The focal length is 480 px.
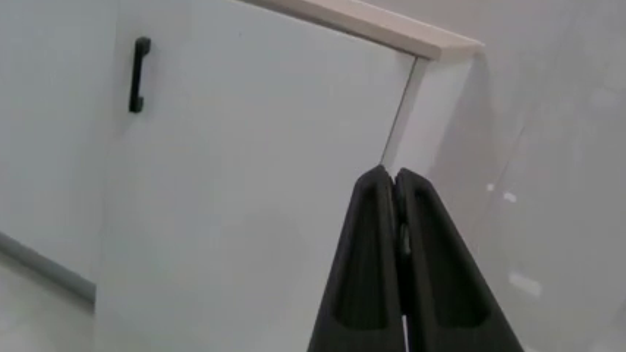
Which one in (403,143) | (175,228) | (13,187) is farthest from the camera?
(13,187)

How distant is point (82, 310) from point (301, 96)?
2.403 feet

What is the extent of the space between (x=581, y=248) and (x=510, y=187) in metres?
0.236

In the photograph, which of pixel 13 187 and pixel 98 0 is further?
pixel 13 187

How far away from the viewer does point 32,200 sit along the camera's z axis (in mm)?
1147

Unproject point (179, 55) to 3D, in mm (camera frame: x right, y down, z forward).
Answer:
(-210, -193, 813)

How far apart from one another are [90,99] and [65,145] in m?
0.140

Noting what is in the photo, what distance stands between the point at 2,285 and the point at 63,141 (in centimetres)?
37.3

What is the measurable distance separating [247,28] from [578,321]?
1096 millimetres

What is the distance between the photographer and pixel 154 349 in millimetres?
1007

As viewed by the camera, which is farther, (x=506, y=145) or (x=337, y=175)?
(x=506, y=145)

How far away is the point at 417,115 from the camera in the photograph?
70.0 cm

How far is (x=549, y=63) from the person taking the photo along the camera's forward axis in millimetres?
1073

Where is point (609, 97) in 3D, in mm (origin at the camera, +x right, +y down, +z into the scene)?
(663, -176, 1028)

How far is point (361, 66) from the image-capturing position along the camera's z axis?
26.66 inches

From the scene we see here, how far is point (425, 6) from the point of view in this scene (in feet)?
3.925

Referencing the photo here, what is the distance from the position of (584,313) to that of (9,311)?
1.343 m

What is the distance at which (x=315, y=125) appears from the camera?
0.732 m

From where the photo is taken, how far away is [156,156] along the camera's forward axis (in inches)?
35.01

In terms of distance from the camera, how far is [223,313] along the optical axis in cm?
92.6

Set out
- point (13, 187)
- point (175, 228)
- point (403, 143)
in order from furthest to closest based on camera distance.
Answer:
1. point (13, 187)
2. point (175, 228)
3. point (403, 143)

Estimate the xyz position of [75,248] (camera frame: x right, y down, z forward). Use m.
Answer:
(-0.514, 0.161, 1.112)
